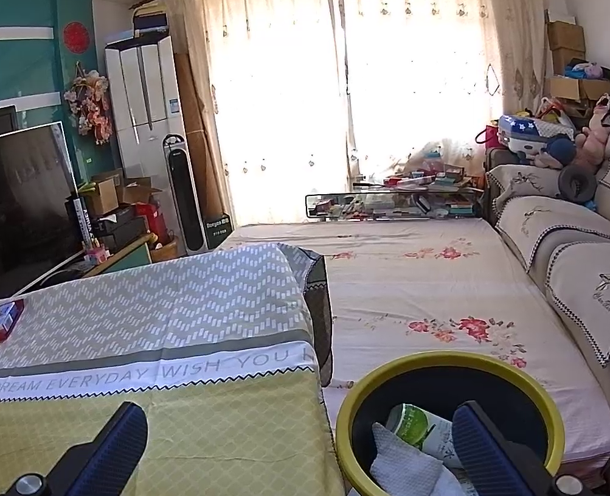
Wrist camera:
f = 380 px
Please report the distance between the lens and the floral mat near column 424, row 294. Use metres. 1.51
Camera distance of the green-labelled white bottle near column 414, row 428? Use metres. 0.36
Say which is more distant from the camera: pixel column 492, row 344 or pixel column 478, row 247. pixel column 478, row 247
Quick one: depth of pixel column 198, row 8? Use metres. 2.58
Estimate the camera's range to pixel column 88, row 15. Use metres. 2.14
How far is pixel column 376, row 53 from me, looking through this camera? Use metres. 2.51
